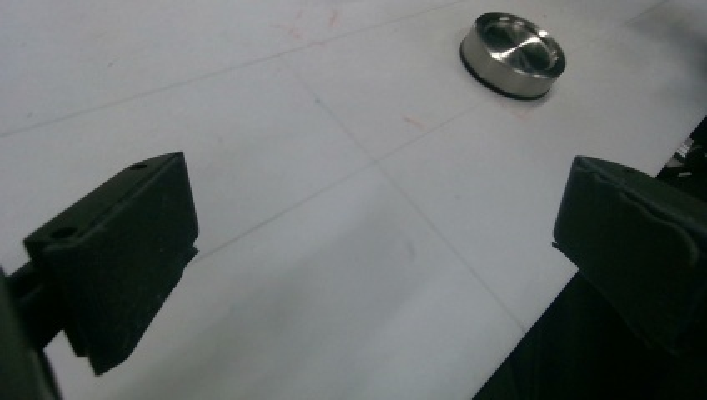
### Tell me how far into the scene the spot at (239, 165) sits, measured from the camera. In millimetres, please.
167 millimetres

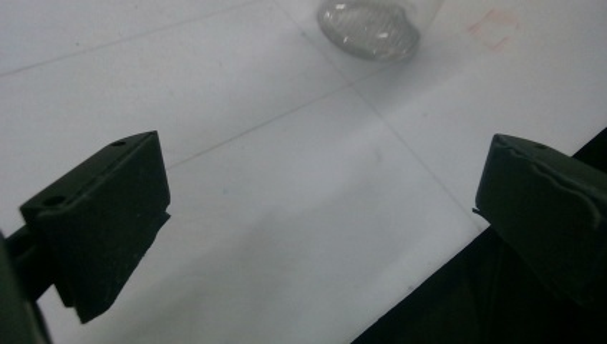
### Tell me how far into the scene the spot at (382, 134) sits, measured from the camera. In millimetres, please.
168 millimetres

